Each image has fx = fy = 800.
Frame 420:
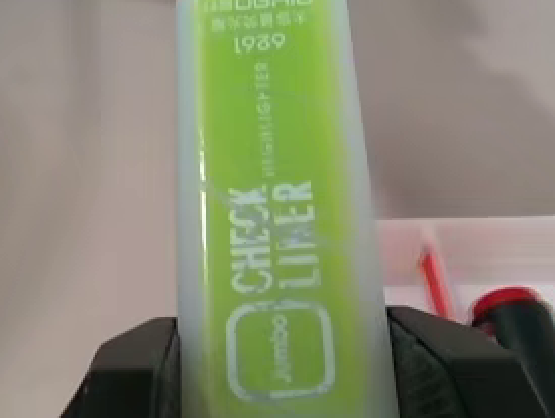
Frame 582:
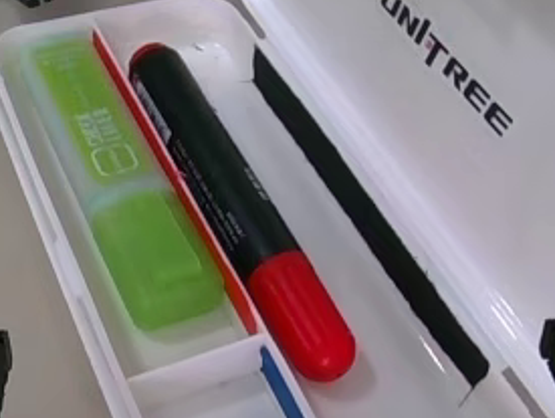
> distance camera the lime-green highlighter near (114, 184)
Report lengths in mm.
Its depth is about 235 mm.
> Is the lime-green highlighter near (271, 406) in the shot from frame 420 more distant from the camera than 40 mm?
Yes
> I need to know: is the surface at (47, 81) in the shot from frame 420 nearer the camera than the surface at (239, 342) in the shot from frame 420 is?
No
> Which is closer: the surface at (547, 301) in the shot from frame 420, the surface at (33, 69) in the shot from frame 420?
The surface at (547, 301) in the shot from frame 420 is closest.
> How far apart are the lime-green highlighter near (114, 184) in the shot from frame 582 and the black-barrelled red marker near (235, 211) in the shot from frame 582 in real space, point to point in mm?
About 38 mm.
